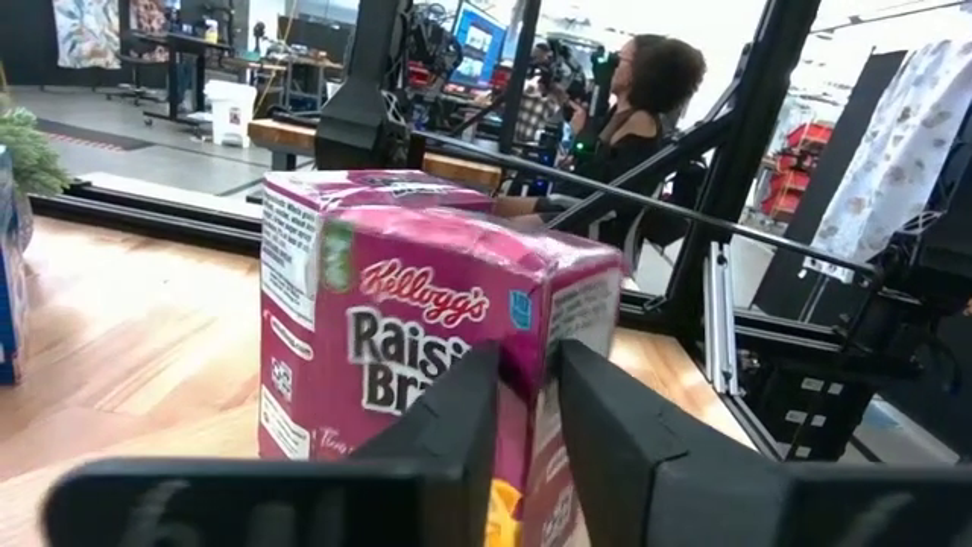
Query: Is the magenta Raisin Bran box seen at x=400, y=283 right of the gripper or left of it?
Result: left
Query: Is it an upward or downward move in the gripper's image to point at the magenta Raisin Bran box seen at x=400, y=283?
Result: up
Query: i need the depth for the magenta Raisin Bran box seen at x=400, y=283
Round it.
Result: 5 inches
